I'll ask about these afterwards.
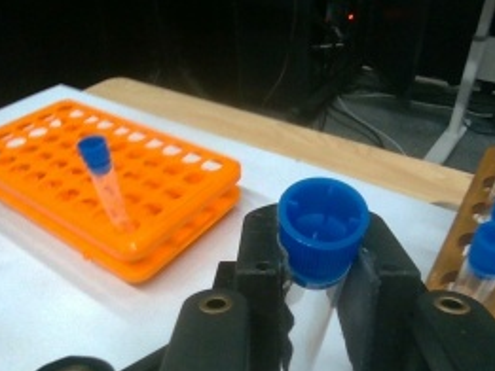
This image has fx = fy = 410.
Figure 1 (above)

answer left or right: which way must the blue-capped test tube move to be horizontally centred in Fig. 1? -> Right
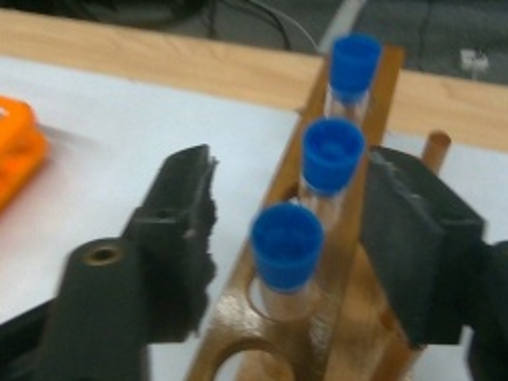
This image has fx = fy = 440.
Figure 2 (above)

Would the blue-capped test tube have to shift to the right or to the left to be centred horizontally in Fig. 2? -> Left
